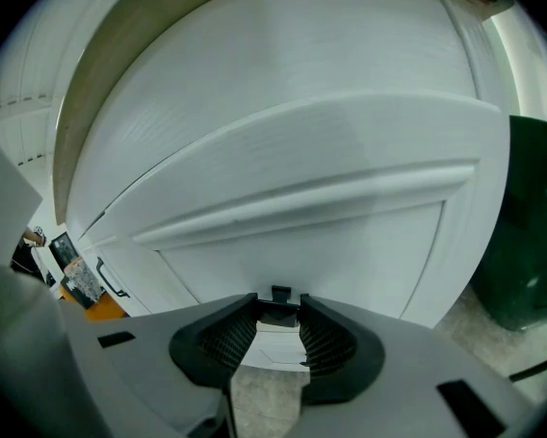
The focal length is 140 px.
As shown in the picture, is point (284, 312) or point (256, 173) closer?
point (256, 173)

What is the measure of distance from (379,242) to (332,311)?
51mm

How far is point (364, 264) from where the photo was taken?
0.279ft

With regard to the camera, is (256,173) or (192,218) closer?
(256,173)

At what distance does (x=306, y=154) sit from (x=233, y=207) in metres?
0.046

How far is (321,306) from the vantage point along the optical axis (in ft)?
0.264

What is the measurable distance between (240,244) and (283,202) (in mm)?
46

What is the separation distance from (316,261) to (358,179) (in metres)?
0.058

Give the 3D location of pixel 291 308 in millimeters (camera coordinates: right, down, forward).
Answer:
(13, 66, 94)

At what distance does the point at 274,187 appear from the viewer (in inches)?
2.61

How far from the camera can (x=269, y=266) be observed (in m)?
0.098

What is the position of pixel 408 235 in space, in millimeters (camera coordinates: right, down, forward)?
(85, 10, 69)

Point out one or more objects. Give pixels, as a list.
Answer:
- dark green bin [540, 222]
- small black drawer handle [281, 293]

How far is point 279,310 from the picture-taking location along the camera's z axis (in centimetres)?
9.6

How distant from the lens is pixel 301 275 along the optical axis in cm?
9.6

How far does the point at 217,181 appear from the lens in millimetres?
72

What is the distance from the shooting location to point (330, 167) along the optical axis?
5.6cm

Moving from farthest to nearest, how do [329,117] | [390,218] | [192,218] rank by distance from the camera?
[192,218], [390,218], [329,117]
